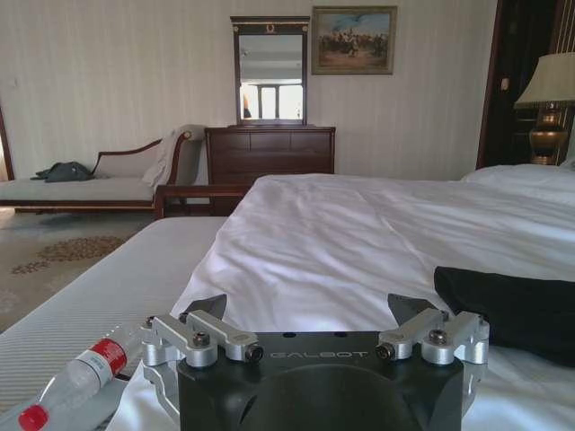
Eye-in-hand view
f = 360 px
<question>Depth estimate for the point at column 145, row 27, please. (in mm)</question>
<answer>3351 mm</answer>
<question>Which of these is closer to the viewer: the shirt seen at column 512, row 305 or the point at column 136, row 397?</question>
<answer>the point at column 136, row 397</answer>
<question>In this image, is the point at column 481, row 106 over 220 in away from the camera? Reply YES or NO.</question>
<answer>NO</answer>
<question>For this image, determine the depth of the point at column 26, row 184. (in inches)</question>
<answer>122.3 in</answer>
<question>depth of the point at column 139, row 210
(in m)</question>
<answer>3.800 m</answer>
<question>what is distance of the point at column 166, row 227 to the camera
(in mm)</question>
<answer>1526 mm</answer>
